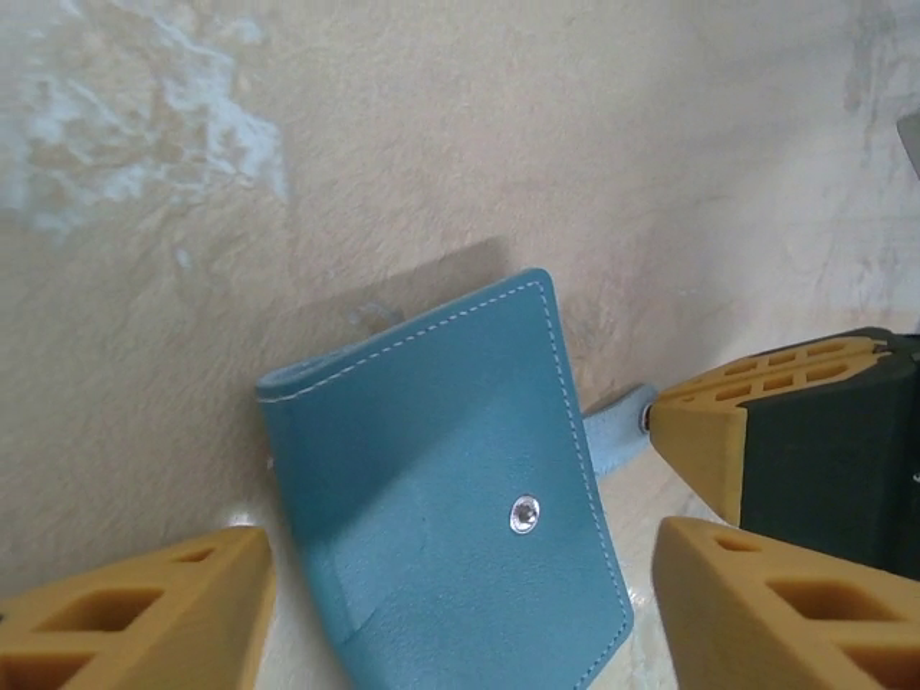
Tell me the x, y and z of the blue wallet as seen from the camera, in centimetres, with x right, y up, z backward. [-0.5, -2.1, -11.0]
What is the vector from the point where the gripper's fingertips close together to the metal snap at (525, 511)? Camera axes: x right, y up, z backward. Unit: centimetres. [1.6, -0.5, -3.5]
